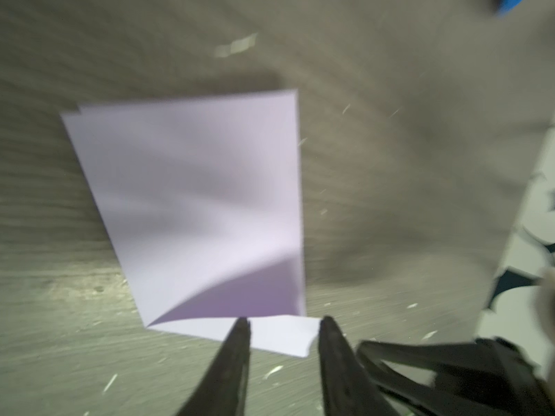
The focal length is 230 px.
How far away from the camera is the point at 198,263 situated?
0.133m

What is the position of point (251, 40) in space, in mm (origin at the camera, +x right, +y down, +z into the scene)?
(-13, -79, 115)

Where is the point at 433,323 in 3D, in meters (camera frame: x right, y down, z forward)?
(0.242, 0.168, 0.362)

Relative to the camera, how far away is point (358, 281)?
0.222 meters

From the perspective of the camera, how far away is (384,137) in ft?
0.614

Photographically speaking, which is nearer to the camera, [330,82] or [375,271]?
[330,82]

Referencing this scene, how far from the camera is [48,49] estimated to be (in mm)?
81

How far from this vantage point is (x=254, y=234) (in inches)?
5.79

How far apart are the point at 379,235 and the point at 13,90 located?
0.242m

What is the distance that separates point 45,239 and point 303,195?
12.9cm

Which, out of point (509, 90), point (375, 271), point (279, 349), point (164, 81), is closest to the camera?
point (164, 81)

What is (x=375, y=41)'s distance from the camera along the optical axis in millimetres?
156

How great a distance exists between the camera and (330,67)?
5.60 inches

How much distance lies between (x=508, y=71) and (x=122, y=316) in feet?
1.495

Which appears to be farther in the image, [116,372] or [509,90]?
[509,90]

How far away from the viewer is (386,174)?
0.201 m

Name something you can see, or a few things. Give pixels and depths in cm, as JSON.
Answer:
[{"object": "plane", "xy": [193, 202], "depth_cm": 12.2}]

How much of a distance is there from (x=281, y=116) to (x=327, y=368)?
115mm
